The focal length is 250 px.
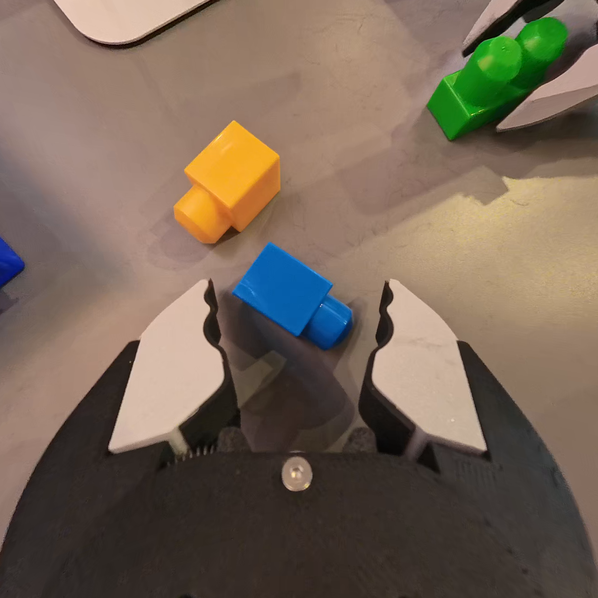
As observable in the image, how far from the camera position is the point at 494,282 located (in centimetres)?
15.9

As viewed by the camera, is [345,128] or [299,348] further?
[345,128]

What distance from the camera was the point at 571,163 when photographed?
0.174m

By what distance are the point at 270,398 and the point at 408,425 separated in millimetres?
95

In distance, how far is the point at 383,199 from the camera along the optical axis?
0.163 meters

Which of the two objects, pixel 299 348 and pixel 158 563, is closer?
pixel 158 563

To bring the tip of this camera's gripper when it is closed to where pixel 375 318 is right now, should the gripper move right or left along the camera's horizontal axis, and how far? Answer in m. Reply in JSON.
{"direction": "right", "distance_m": 0.047}

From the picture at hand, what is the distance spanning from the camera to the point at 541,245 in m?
0.164

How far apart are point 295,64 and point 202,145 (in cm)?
8.7

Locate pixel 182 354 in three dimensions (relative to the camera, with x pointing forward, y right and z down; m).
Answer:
(0.080, -0.037, 0.018)

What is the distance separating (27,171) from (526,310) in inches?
12.55

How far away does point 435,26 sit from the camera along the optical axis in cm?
18.4

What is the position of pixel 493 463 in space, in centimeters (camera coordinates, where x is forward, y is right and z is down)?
(5.4, 4.2, 3.6)

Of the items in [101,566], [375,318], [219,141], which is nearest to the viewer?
[101,566]

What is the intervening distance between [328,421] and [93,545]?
0.117m

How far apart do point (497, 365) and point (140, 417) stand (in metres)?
0.183

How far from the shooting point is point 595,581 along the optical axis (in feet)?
0.414

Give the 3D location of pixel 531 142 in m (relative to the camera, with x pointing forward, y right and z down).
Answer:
(0.175, 0.162, -0.109)

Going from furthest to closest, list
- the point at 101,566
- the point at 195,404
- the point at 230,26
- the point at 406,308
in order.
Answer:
the point at 230,26
the point at 406,308
the point at 195,404
the point at 101,566

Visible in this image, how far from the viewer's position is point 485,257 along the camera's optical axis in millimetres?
161

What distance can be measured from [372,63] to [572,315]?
0.705 ft

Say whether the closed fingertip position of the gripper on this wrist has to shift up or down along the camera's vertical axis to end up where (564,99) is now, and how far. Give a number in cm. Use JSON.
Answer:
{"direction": "up", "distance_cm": 10.3}

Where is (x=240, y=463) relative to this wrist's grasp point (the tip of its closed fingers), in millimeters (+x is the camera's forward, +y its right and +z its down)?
(-92, -12, 43)

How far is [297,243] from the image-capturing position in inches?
6.13

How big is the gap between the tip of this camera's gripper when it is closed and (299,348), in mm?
40

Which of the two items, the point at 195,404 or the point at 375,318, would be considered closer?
the point at 195,404

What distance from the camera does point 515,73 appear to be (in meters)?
0.138
